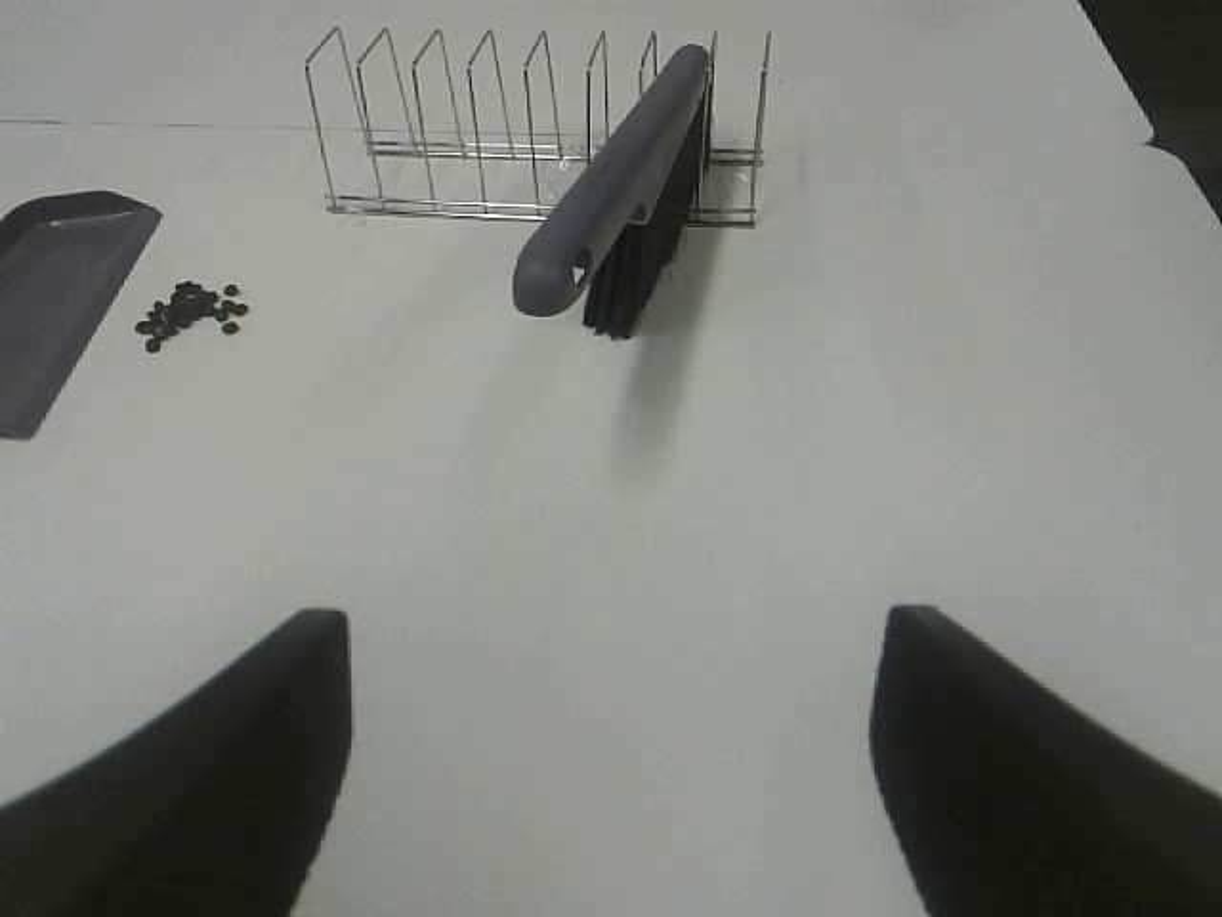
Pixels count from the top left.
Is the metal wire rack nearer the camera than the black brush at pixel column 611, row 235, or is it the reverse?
The black brush is nearer the lens.

